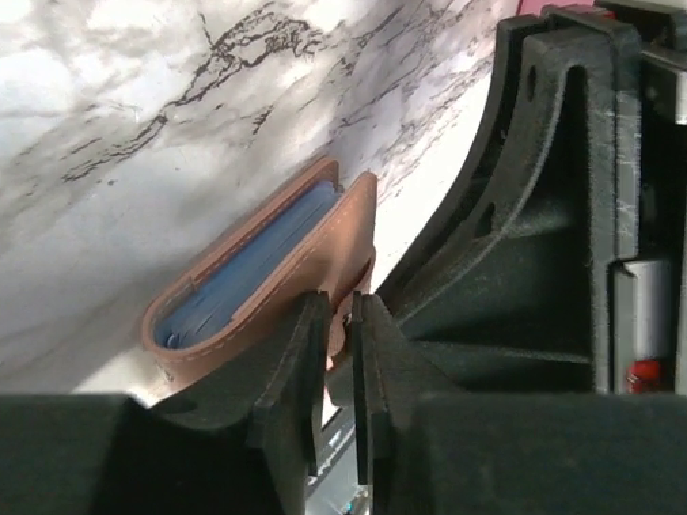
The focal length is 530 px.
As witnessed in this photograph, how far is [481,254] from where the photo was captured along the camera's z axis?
128mm

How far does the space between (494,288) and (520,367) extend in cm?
2.8

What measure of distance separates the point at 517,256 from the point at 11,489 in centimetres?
11.9

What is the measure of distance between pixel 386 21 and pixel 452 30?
5.4 cm

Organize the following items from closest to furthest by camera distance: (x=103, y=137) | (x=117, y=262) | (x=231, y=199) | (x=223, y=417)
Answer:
1. (x=223, y=417)
2. (x=103, y=137)
3. (x=117, y=262)
4. (x=231, y=199)

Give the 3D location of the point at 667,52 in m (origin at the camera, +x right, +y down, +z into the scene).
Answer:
(0.062, -0.039, 0.096)

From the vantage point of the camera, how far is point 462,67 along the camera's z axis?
0.220 meters

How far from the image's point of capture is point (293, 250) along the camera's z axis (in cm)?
13.4

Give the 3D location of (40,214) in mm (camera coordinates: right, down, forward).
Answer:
(-50, -7, 88)

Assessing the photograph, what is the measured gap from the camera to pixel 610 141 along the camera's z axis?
4.07 inches

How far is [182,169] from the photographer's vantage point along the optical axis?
0.111 m

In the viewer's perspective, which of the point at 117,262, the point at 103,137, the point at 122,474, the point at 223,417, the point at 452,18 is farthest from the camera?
the point at 452,18

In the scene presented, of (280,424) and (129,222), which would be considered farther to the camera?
(129,222)

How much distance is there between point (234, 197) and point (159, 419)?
0.315ft

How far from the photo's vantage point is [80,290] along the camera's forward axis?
0.106m

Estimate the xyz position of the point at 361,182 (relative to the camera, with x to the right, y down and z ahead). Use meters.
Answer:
(0.005, -0.020, 0.144)

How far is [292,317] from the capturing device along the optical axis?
12.2cm

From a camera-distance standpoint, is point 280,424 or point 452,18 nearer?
point 280,424

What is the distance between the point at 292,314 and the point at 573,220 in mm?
69

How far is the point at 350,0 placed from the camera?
0.418 ft

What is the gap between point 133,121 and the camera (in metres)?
0.093

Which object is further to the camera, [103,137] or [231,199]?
[231,199]
